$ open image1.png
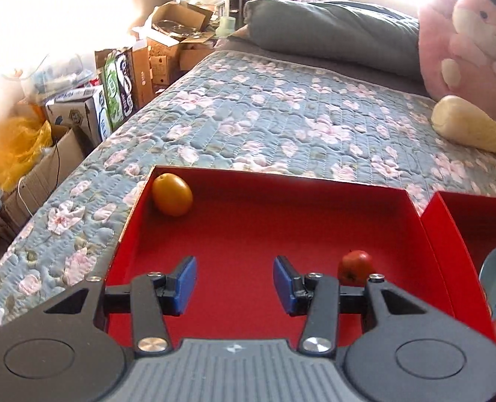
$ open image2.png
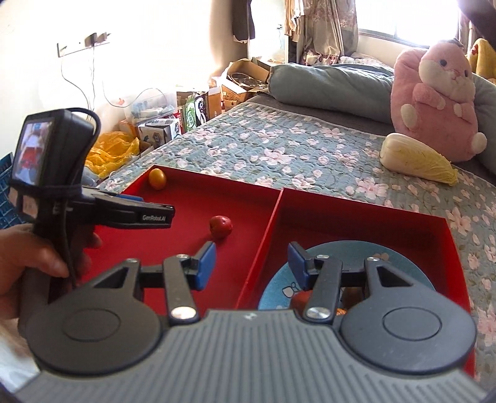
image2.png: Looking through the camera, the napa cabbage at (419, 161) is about 380 millimeters away.
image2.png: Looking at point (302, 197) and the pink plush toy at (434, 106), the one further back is the pink plush toy at (434, 106).
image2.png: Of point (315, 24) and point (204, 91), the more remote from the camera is point (315, 24).
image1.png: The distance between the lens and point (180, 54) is 1614 millimeters.
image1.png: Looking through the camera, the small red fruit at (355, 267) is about 182 millimeters away.
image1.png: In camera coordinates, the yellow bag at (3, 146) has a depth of 679 millimeters.
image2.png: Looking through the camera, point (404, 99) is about 487 millimeters away.
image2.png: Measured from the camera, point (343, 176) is 412 millimeters away.
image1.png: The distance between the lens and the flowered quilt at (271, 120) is 366 millimeters.
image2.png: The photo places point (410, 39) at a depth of 1435 millimeters.
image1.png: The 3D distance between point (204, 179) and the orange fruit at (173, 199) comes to 34 millimeters.
